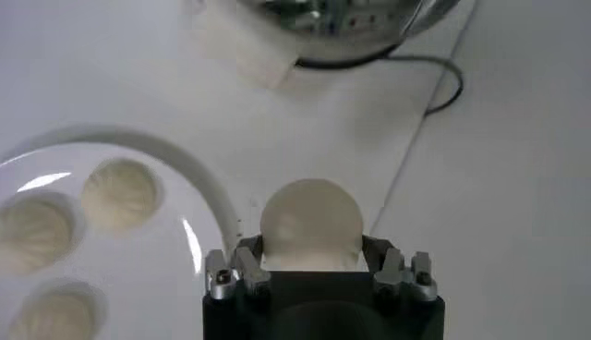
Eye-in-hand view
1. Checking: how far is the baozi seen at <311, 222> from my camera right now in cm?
About 22.6 centimetres.
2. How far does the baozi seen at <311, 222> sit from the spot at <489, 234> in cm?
About 52.2 centimetres.
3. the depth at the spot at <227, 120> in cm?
About 44.0 centimetres.
